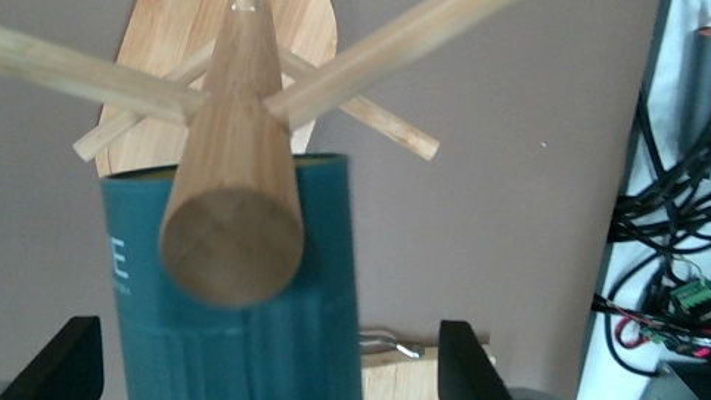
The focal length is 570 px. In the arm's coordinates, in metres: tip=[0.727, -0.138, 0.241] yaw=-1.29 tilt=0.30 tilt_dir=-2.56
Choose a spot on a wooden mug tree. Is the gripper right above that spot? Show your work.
Wooden mug tree: pixel (233, 226)
Where the gripper would land: (255, 97)
Gap right in the image ≈ -0.004 m
Gap up in the image ≈ 0.071 m (measured in the arm's xy plane; from this camera angle, the point appears below the landing spot)
Image right, in the arm's axes = (cos(yaw), sin(yaw)) = (cos(-1.29), sin(-1.29)) = (0.277, -0.961)
Image up, in the arm's axes = (-sin(yaw), cos(yaw)) = (0.961, 0.277)
Move = gap right × image right + gap up × image up = -0.004 × (0.277, -0.961) + 0.071 × (0.961, 0.277) = (0.067, 0.024) m
Goal = tip + move = (0.727, -0.138) + (0.067, 0.024) = (0.794, -0.114) m
Distance to move = √(0.067² + 0.024²) = 0.071 m
Lined up (within 0.02 m)? 0.071 ≥ 0.02, so no
